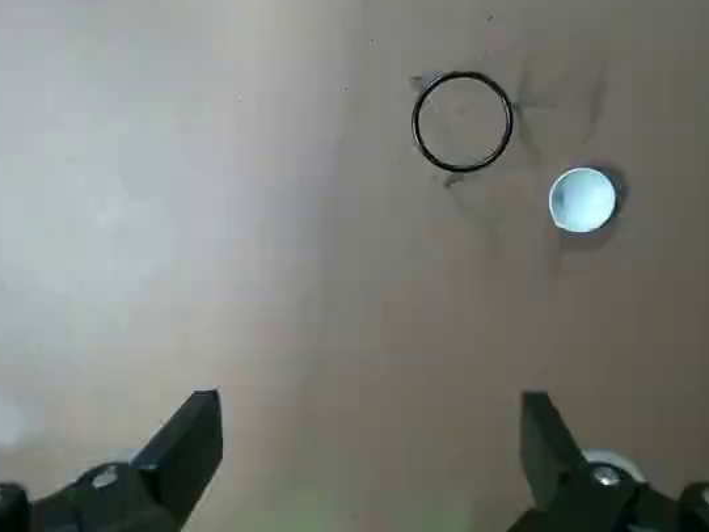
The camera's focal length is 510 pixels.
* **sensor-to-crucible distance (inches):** 20.9
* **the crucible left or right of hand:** right
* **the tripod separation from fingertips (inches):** 16.3
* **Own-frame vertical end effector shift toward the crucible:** up
